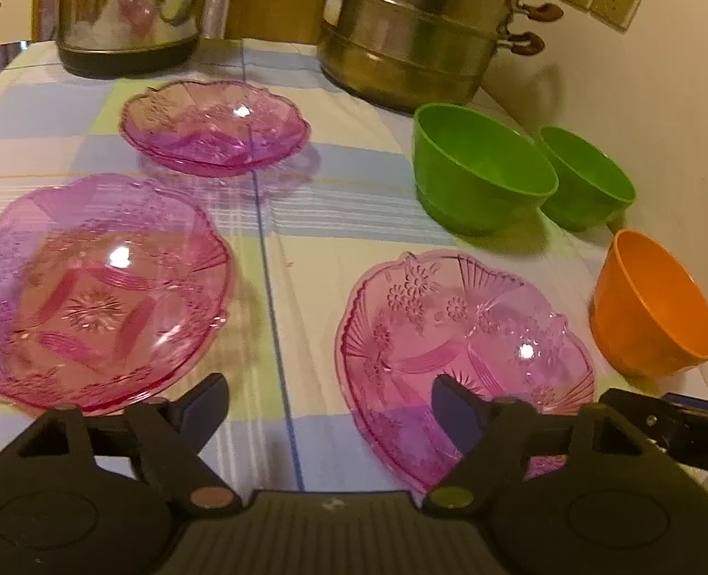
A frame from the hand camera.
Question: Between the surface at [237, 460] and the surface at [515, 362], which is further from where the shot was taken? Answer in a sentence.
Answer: The surface at [515, 362] is deeper.

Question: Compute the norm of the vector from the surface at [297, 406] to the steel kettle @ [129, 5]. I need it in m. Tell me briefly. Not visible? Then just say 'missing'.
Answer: roughly 0.495 metres

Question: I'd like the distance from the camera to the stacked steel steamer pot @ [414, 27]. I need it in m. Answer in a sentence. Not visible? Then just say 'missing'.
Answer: Its depth is about 0.419 metres.

